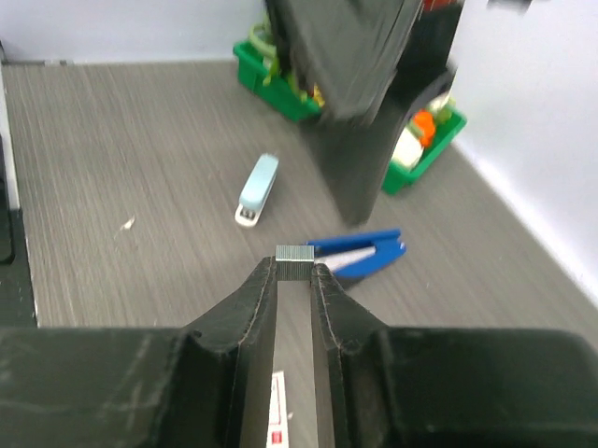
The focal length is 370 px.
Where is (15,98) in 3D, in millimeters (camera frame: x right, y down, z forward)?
(-385, -169, 490)

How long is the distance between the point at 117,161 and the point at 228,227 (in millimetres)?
173

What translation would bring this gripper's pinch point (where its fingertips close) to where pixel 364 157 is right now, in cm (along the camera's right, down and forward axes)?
(3.7, -5.4, 4.8)

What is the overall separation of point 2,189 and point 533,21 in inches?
30.27

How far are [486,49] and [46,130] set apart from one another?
0.71m

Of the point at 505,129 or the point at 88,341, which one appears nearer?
the point at 88,341

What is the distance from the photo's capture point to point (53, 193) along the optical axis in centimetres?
42.5

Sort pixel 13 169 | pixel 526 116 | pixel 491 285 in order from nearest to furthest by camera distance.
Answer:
pixel 13 169 < pixel 491 285 < pixel 526 116

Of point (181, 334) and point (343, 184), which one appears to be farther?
point (343, 184)

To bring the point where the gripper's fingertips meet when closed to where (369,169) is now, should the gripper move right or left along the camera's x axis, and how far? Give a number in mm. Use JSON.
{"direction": "right", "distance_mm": 39}

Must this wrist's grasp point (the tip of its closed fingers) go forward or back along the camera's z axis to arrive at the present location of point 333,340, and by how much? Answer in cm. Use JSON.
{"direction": "back", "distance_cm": 7.9}

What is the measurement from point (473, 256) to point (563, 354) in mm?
568

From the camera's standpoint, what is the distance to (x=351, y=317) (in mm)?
86

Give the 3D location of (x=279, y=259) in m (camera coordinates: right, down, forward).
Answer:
(-0.008, 0.013, 0.135)

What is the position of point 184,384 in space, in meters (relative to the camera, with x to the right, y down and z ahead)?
(-0.012, 0.017, 0.038)

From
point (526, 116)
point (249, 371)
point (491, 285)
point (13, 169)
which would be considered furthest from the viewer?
point (526, 116)

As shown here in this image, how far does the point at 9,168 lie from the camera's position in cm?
42.7

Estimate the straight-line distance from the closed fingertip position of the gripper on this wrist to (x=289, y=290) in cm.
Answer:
29.1

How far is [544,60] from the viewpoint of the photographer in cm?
56.8

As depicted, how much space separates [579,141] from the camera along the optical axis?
0.55 meters

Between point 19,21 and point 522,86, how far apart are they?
0.80 metres

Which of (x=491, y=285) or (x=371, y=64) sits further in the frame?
(x=491, y=285)

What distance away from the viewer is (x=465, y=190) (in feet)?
2.09

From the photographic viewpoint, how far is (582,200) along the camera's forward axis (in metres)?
0.57

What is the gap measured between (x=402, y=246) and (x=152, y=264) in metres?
0.31

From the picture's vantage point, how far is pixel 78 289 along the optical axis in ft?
1.21

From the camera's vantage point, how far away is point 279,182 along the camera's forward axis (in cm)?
53.0
